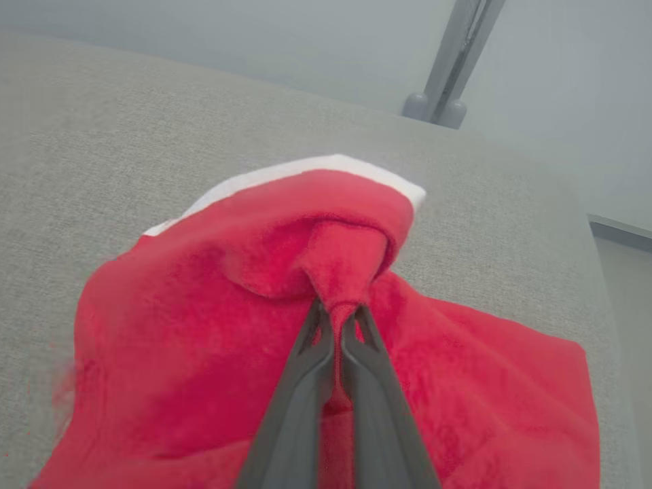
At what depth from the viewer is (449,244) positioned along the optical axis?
11.20 inches

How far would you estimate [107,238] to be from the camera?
25.8 cm

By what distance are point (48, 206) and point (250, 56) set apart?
49.8 cm

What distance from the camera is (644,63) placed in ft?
1.631

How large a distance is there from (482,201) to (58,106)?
1.447ft

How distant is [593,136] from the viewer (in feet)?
1.976

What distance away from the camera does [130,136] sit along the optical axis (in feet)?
1.114

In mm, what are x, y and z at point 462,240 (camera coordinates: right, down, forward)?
(119, -4, 289)

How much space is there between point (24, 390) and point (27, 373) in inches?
0.41

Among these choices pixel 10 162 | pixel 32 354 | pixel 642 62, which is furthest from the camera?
pixel 642 62

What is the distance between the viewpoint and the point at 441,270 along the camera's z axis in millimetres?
266

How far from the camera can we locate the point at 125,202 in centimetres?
28.3

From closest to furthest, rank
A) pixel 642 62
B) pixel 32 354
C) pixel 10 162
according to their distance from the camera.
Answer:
pixel 32 354
pixel 10 162
pixel 642 62

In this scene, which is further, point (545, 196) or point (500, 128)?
point (500, 128)

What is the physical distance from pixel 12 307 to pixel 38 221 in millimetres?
77

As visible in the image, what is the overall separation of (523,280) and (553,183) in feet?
0.526

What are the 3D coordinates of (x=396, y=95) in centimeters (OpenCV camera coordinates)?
(13.1, -27.6, 63.7)

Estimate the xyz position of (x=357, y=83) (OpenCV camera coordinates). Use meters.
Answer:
(0.059, -0.297, 0.638)

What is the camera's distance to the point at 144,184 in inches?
11.71

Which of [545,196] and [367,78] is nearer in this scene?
[545,196]

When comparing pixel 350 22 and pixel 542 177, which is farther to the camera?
pixel 350 22

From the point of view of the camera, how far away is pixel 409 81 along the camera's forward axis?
61.2 centimetres

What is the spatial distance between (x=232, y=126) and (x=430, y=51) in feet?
1.298
